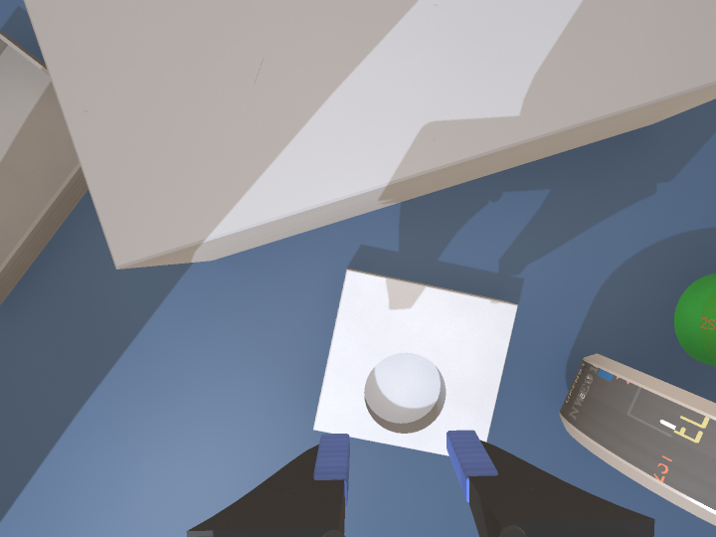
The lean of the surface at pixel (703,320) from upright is 1 deg.
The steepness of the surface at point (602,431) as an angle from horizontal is 73 deg.
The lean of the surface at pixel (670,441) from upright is 43 deg.
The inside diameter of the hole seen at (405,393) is 3.7 cm.
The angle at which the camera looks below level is 87 deg.
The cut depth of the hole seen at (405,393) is 1.1 cm.
